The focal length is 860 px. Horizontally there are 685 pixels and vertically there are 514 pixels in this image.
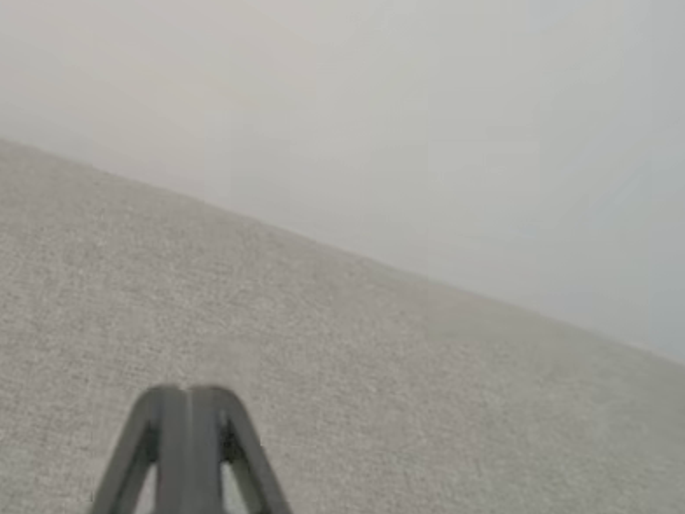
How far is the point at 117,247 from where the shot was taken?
0.391 meters

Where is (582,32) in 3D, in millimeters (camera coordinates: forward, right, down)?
(660, 173, -165)

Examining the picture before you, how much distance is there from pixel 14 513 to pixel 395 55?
0.482 metres

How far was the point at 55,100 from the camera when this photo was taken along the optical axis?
610mm

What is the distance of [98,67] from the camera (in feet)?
1.986

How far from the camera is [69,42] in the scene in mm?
593

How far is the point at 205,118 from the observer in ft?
2.095

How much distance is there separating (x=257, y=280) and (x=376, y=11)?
290mm

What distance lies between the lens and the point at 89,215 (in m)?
0.409

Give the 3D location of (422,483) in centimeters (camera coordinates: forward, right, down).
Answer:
(32.1, 2.9, 8.3)

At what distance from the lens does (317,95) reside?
0.646m

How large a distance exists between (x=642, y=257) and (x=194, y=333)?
1.712ft

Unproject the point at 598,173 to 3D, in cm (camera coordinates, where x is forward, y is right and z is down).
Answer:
(72.0, 20.1, -6.7)

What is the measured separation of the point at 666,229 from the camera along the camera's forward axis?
756 millimetres

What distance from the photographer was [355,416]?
1.113 feet

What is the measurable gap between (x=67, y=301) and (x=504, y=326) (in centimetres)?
24.4
